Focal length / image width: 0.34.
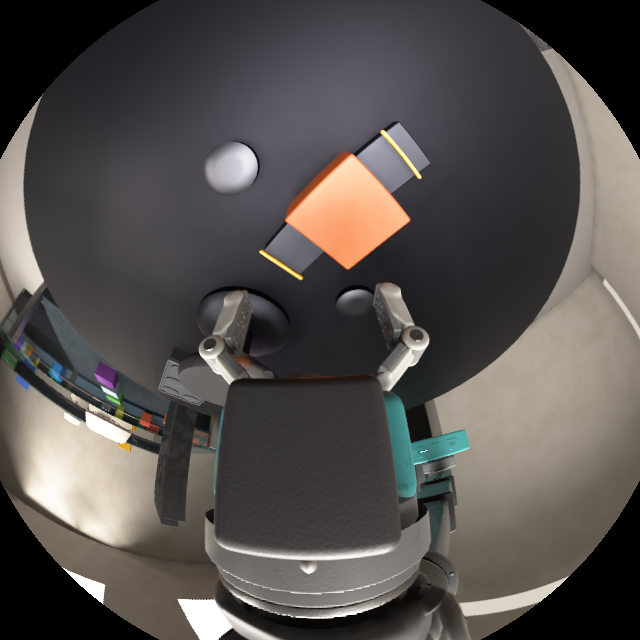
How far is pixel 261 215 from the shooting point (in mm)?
191

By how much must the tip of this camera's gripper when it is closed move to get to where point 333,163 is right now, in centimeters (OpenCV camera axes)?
(1.5, -10.4, 1.3)

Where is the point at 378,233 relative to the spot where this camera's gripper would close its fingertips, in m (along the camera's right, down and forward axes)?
(0.051, -0.054, 0.037)

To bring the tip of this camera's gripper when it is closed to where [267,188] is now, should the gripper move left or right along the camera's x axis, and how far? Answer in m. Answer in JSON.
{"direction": "left", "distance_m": 0.044}

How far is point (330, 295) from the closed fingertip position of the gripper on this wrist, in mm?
157

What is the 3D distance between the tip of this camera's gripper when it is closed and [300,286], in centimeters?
14.7

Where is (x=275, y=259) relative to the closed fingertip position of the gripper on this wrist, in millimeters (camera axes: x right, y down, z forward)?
(-41, -48, 93)

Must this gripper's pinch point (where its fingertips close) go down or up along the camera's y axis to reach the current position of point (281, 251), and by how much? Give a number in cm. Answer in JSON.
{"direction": "up", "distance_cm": 5.6}

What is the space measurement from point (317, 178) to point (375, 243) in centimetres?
7.0

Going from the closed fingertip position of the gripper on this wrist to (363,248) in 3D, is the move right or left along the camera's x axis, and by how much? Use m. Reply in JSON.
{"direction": "right", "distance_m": 0.040}

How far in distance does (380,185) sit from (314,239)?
2.57 inches

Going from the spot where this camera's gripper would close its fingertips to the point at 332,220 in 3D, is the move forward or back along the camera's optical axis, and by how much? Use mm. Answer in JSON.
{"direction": "forward", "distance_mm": 29}

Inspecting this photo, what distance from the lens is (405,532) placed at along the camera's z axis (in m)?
0.03

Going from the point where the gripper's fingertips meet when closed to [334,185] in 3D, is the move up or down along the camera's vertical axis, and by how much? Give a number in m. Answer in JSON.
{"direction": "up", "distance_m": 0.078}

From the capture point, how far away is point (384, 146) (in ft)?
0.43

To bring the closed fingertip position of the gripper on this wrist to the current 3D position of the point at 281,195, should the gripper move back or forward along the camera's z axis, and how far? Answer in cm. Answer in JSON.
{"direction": "forward", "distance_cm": 5.8}

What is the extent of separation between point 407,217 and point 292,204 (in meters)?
0.09

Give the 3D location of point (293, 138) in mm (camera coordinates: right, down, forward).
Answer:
(-22, -154, 137)

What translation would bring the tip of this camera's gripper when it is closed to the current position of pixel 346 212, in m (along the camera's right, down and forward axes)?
(0.024, -0.065, 0.024)

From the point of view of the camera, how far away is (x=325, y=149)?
14.6 cm
